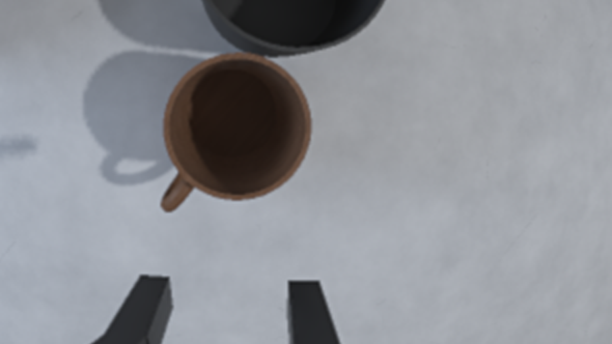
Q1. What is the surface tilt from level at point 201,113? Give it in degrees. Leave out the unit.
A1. 0

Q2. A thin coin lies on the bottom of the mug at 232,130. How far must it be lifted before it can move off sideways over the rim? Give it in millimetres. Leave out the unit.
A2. 93

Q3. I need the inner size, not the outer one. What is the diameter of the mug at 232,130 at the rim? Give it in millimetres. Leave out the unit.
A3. 76

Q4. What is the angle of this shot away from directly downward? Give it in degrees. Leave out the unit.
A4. 18

